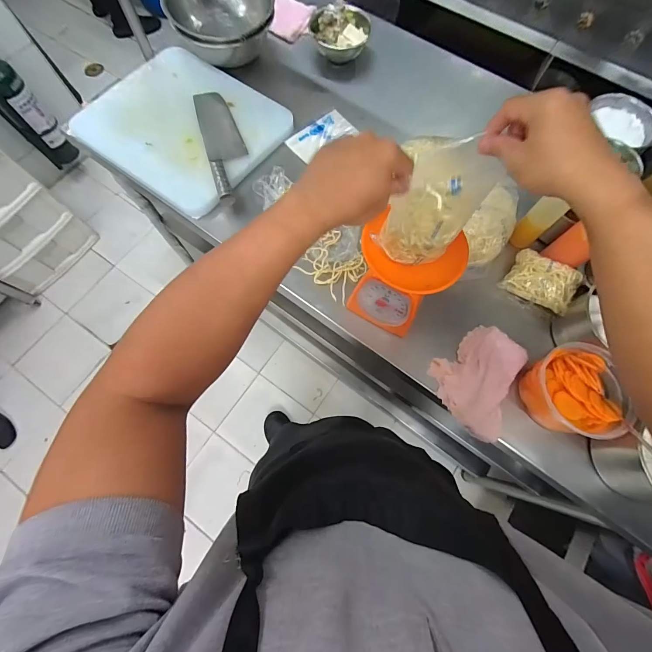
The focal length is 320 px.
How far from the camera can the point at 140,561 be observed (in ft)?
0.599

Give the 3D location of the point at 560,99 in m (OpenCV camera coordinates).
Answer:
(0.199, -0.192, 0.274)

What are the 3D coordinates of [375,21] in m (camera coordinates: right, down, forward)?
(0.125, -0.773, 0.820)

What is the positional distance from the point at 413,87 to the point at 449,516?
986 millimetres

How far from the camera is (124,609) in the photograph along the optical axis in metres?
0.166

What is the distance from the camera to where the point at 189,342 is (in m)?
0.266

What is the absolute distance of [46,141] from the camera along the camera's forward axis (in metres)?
1.576

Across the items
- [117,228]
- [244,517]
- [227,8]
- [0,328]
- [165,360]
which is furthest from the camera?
[117,228]

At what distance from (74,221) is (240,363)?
1047 mm

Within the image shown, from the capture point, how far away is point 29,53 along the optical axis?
143.4 cm

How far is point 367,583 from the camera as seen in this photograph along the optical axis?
21.7cm

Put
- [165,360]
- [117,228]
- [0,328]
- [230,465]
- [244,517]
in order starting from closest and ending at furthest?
[165,360] < [244,517] < [230,465] < [0,328] < [117,228]

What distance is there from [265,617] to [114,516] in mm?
107

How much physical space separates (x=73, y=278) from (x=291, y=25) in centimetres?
155.5

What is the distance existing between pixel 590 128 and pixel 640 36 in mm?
1527

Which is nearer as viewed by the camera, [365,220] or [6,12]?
[365,220]

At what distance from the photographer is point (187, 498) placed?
1245 millimetres

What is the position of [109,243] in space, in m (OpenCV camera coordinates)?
(-1.163, -0.445, 1.739)

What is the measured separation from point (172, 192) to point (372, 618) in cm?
72.8

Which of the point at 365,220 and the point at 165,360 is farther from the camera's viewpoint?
the point at 365,220

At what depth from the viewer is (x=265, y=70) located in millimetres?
858

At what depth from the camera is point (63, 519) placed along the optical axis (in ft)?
0.611
